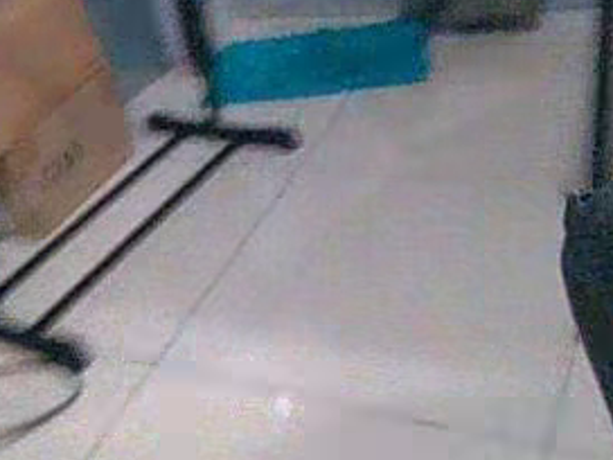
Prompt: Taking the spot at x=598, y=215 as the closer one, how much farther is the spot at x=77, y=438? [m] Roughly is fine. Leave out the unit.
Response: 1.1

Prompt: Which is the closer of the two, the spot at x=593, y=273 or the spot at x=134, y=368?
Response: spot at x=593, y=273

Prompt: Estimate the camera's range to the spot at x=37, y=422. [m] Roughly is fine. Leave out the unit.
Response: 1.3

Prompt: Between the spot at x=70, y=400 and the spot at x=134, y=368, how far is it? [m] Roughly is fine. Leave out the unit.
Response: 0.1

